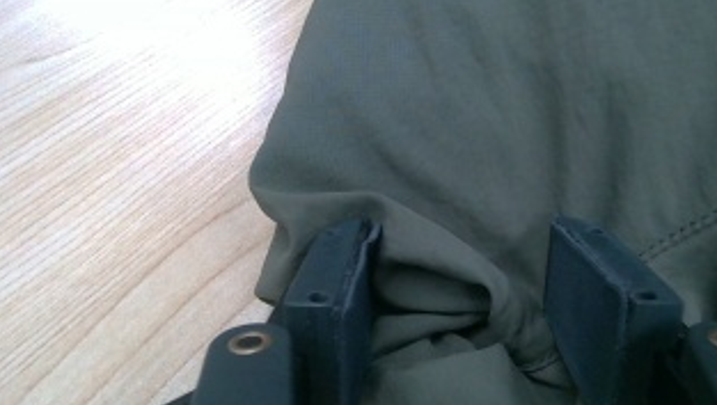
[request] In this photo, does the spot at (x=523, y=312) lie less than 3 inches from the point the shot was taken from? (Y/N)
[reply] N
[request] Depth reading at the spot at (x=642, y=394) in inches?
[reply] 2.7 inches
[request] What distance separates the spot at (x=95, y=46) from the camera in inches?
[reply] 7.1 inches
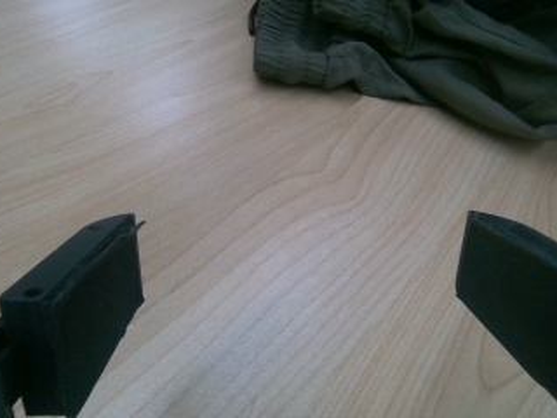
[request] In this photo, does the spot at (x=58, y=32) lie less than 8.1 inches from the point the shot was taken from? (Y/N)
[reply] N
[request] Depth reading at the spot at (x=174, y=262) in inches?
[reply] 6.7 inches
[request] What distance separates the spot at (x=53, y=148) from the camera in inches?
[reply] 8.1 inches
